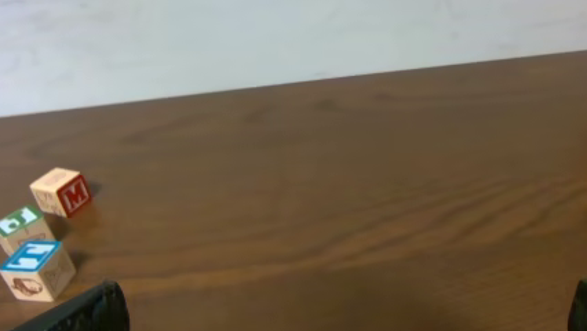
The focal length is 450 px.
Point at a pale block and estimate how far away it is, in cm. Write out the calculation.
Position in the image: (36, 271)
Edges: (17, 249), (59, 291)
Apparent span = √((59 - 17)² + (291 - 249)²) = 59 px
Physical span ≈ 4.2 cm
Distance = focal length · physical span / apparent span = 450 · 4.2 / 59 = 32.0 cm
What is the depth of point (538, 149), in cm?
45.3
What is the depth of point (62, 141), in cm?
51.8
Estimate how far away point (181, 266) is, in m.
0.34
